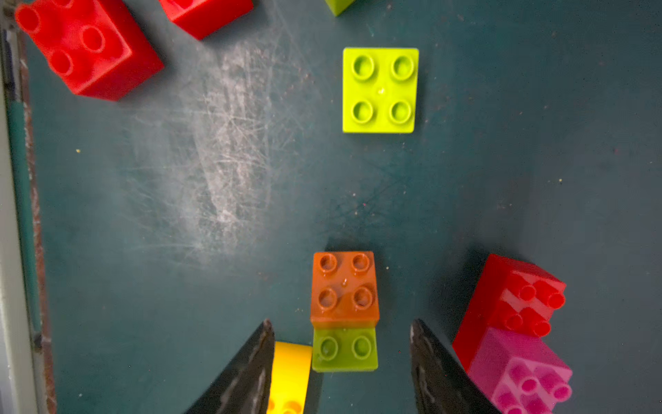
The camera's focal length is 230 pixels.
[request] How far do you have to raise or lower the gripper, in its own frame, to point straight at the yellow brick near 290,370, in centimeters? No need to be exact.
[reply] 6cm down
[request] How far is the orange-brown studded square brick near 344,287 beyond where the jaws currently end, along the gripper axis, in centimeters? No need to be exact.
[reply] 2cm
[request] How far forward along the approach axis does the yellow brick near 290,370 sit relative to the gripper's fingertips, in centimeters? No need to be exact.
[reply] 2cm
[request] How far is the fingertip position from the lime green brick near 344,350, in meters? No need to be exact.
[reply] 0.02m
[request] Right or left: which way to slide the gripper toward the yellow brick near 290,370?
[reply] left
